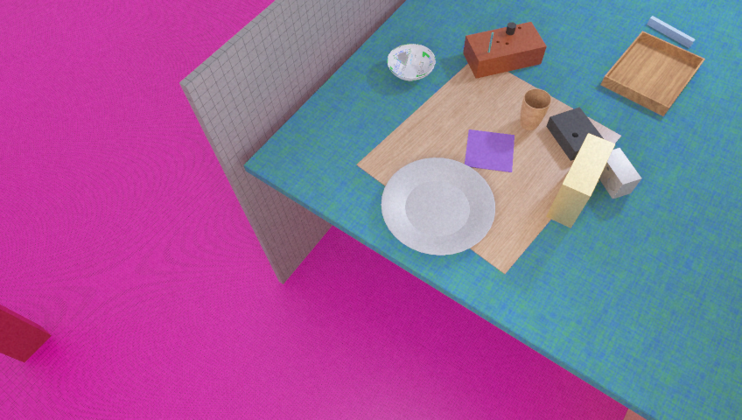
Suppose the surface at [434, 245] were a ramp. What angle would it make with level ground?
Approximately 20°.
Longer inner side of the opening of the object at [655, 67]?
Approximately 19.1 cm.
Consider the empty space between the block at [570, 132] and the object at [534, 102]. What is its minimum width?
Approximately 1.2 cm.
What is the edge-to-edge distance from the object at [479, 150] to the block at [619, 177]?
Approximately 17.2 cm.
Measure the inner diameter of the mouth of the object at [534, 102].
Approximately 5.7 cm.
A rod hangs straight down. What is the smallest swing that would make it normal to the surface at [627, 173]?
Approximately 0°.
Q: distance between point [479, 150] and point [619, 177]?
Approximately 29.2 cm.
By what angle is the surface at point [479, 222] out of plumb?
Approximately 70°.
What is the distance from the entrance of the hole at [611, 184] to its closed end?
Approximately 0.5 cm.
